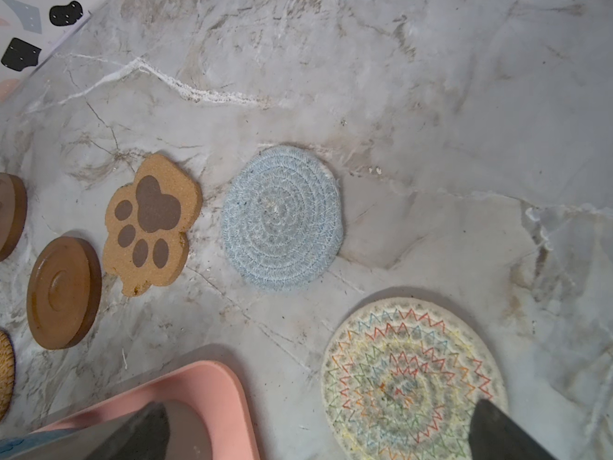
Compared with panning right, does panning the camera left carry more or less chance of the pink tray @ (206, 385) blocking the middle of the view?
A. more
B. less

A. more

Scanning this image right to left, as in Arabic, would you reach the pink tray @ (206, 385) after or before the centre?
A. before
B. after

B. after

